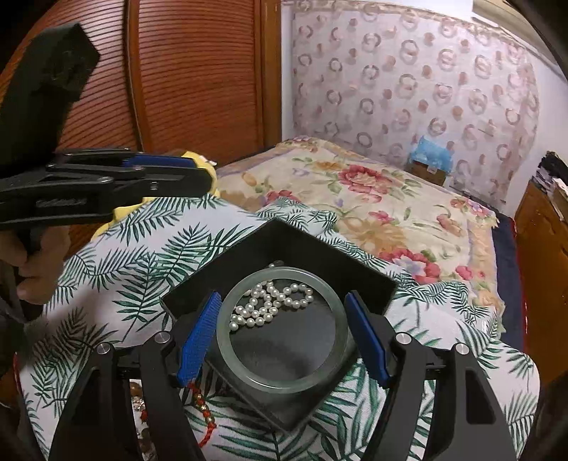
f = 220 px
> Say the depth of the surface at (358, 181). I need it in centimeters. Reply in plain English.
Depth: 97.5 centimetres.
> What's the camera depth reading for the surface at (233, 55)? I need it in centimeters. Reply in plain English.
Its depth is about 77.9 centimetres.
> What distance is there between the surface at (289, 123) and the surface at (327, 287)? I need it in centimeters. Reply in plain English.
229.5 centimetres
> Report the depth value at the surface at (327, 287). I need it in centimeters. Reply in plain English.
11.8 centimetres from the camera.
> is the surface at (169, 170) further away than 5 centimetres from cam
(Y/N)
Y
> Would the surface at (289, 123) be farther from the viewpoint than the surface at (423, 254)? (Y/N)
Y
